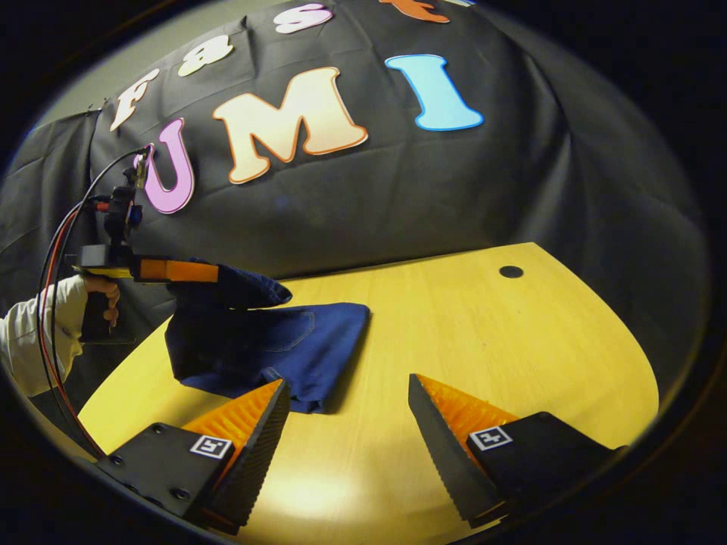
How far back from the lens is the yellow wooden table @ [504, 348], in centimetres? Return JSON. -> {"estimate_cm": 27.5}
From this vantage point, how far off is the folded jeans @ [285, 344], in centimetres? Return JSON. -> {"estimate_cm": 36.8}
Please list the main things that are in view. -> Table, dark blue garment, colourful letters, black cloth, grippers, cables, a person's hand.
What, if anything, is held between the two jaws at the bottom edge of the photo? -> Nothing; the jaws are open.
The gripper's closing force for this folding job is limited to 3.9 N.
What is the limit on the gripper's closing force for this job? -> The closing force is limited to 3.9 N.
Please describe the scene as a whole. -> A wide-angle view shows a light yellow wooden table in front of a black cloth backdrop decorated with colourful letters. A dark blue garment lies folded on the table, and a person at the left holds a gripping device over it. Two open jaws with orange inner parts appear at the bottom of the view.
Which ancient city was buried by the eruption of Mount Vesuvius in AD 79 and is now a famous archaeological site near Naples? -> The city was Pompeii.
